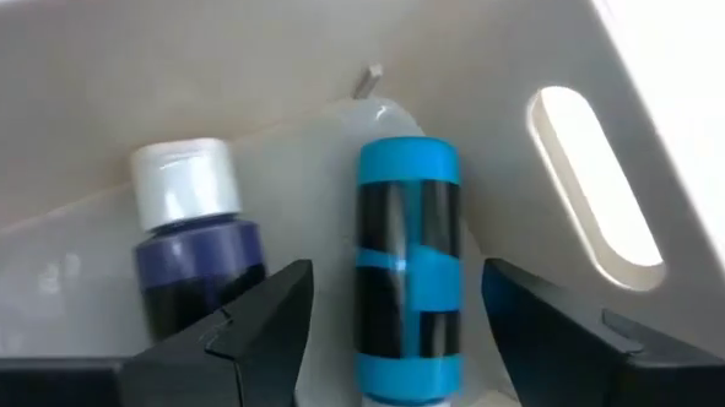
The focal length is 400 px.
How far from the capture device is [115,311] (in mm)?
121

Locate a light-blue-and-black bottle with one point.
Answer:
(410, 269)

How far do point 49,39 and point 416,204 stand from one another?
0.080m

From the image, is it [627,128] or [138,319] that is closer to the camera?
[627,128]

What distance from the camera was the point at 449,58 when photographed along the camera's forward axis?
4.91 inches

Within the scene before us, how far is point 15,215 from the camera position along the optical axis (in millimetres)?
112

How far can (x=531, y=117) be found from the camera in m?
0.109

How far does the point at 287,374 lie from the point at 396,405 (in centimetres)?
3.1

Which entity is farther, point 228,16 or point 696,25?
point 696,25

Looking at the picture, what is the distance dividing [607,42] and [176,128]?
10.7 centimetres

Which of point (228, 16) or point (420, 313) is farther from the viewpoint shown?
point (420, 313)

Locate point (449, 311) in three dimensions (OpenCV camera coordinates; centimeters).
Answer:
(2.2, 2.8, 10.2)

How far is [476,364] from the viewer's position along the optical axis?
15.0 cm

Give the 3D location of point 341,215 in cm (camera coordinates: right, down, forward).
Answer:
(-0.8, 0.4, 14.5)

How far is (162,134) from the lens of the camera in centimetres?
10.8

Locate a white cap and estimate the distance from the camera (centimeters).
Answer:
(187, 184), 10.3 centimeters

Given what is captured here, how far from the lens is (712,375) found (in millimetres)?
44

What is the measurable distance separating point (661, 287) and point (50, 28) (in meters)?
0.134

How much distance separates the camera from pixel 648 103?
8.4cm
